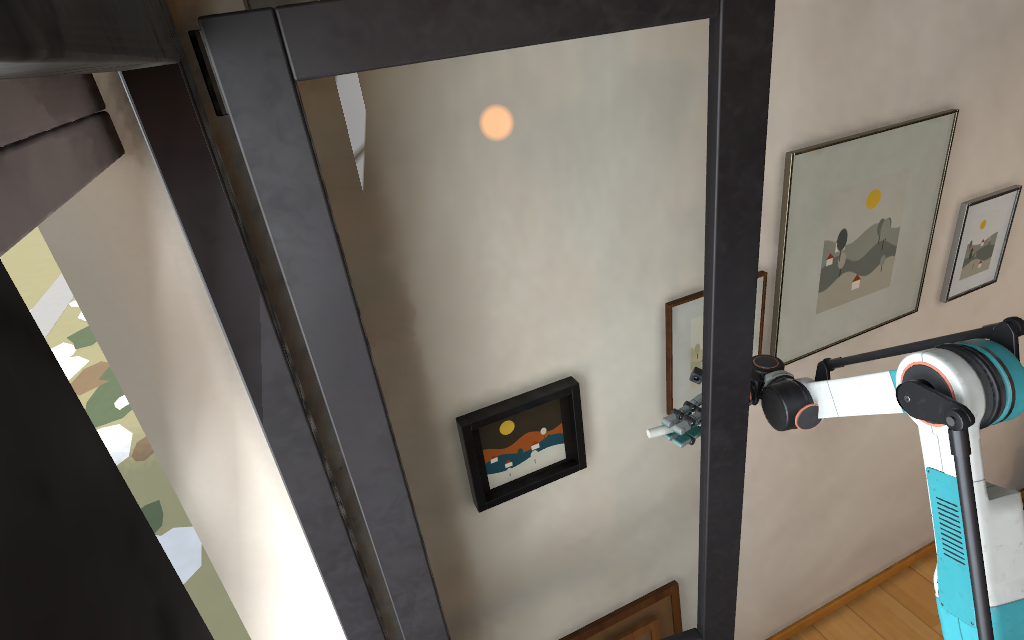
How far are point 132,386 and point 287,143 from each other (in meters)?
0.420

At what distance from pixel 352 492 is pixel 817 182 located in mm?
1325

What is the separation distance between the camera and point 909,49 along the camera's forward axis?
146.4 cm

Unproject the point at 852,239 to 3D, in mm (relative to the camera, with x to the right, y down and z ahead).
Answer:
(945, -223, 1622)

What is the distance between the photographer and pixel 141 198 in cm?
73.0

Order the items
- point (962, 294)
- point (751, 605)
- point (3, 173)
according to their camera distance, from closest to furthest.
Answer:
1. point (3, 173)
2. point (962, 294)
3. point (751, 605)

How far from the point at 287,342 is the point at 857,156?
145.6 centimetres

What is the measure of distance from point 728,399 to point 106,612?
1.004 meters

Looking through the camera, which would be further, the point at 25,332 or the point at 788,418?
the point at 788,418

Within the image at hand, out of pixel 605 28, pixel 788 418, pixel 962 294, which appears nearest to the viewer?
pixel 605 28

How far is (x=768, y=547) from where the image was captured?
207.6 cm

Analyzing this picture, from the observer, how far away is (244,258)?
0.701 m

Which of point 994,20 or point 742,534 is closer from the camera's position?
point 994,20

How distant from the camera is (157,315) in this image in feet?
2.582

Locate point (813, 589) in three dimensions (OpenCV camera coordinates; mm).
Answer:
(1203, 1076, 2333)

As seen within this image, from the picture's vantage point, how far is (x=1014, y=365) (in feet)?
2.279

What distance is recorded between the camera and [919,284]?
1.829 meters

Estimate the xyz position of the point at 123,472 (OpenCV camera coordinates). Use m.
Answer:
(-9.898, 3.885, 14.892)

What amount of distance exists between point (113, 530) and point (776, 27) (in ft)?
4.930

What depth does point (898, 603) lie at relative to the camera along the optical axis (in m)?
2.440

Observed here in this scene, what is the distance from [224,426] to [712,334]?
769 millimetres

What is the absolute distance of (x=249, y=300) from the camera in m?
0.721

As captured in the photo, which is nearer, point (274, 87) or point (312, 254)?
point (274, 87)
